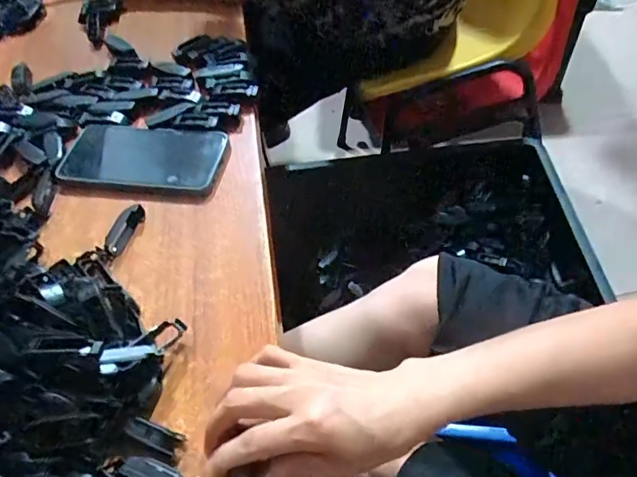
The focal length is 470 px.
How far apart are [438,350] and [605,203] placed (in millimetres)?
915

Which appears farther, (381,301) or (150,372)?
(381,301)

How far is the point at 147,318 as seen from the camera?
1.232 ft

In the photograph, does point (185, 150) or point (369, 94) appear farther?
point (369, 94)

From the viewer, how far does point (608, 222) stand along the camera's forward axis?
1.127m

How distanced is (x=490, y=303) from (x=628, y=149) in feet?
3.541

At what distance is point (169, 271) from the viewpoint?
40.0 cm

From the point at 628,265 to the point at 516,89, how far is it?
2.139 feet

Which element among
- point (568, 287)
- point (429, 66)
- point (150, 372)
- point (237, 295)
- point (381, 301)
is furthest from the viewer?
point (429, 66)

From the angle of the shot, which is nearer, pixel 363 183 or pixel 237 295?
pixel 237 295

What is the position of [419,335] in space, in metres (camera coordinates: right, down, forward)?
(0.091, 0.087, 0.423)

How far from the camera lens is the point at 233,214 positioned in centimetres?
42.9

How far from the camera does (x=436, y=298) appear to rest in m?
0.423

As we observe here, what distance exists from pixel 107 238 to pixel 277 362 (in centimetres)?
20.4

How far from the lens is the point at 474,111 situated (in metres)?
0.849

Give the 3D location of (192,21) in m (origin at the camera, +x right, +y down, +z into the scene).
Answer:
(-0.174, -0.299, 0.651)

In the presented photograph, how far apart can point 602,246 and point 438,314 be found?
3.136ft

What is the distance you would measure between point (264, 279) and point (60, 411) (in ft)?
0.545

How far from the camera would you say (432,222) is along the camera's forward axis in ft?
2.788

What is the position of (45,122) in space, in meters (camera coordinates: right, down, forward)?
(-0.301, -0.128, 0.520)

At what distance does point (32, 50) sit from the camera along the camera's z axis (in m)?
0.638

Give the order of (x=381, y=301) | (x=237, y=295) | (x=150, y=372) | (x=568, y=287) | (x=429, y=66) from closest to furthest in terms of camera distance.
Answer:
(x=150, y=372), (x=237, y=295), (x=381, y=301), (x=568, y=287), (x=429, y=66)

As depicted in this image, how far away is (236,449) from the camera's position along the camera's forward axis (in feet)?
0.919
